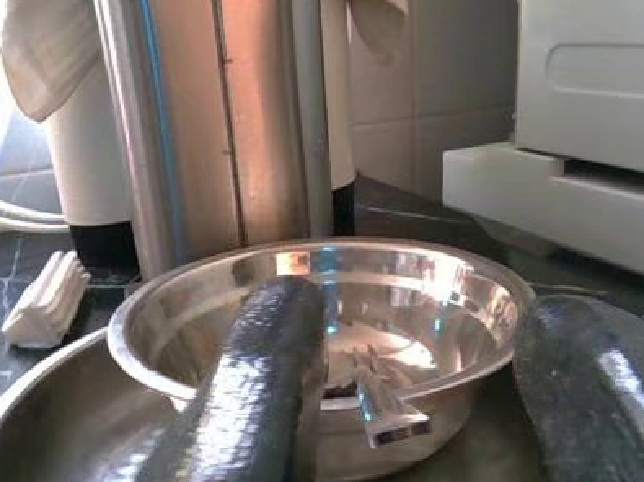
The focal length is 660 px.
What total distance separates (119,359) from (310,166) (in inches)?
6.99

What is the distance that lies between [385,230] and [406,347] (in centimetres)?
23.7

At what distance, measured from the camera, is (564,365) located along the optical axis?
0.078 m

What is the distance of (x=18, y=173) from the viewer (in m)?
0.497

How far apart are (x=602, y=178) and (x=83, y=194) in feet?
1.168

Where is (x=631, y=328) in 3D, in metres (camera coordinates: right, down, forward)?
(0.037, 0.010, 0.076)

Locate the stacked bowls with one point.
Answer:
(379, 451)

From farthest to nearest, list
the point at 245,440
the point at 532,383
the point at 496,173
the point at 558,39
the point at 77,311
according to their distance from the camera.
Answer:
the point at 496,173 > the point at 558,39 > the point at 77,311 > the point at 532,383 > the point at 245,440

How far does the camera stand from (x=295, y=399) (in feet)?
0.217

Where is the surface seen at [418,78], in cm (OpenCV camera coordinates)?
(10.0, -16.5, 67.7)

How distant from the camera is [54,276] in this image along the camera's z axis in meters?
0.368

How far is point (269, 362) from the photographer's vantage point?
0.228 ft

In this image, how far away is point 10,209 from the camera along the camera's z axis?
18.29 inches

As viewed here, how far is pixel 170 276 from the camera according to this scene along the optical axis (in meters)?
0.266

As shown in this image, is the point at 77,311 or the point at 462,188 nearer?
the point at 77,311

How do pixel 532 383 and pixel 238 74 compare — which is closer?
pixel 532 383

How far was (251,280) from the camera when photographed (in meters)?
0.284

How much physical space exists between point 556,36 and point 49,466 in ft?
1.389
